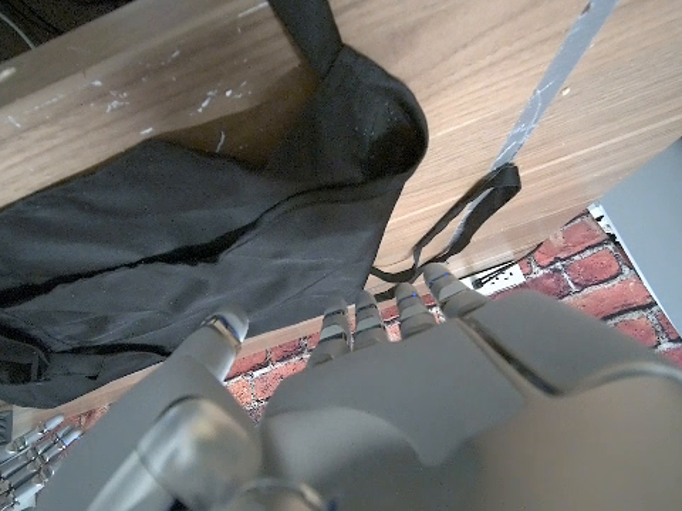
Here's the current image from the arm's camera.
Query: Of the point at (424, 169) and the point at (533, 267), which lies nearer to the camera?
Result: The point at (424, 169).
Query: Depth reading at the point at (23, 483) (cm)? Roughly is fine. Spell it out.
Result: Forty-two centimetres.
Query: Along the viewing direction, how far away is the point at (24, 312) (cm)? Roughly is fine. Spell it out.
Result: Twenty-three centimetres.
Query: Tell me if the point at (478, 36) is beyond 6.6 centimetres from the camera. (Y/N)
Result: Y.
Query: How much distance separates the camera from the point at (138, 27) (cm)? Roughly is fine. Spell it out.
Result: Eleven centimetres.
Query: Does the point at (510, 104) sit beyond the 47 centimetres mark from the camera? (Y/N)
Result: N.
Query: Say how far the point at (478, 36) is from the point at (138, 27). (Unit: cm) Roughly is fine. Spell it out.
Result: Fourteen centimetres.
